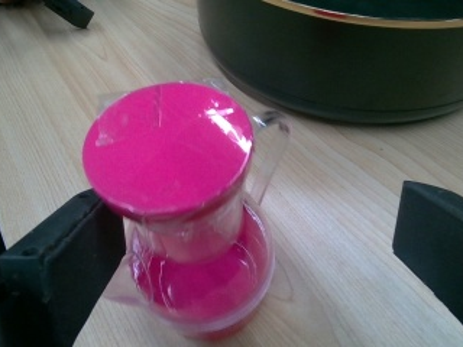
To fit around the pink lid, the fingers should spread 39 millimeters.
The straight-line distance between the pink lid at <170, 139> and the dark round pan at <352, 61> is 146 millimeters.
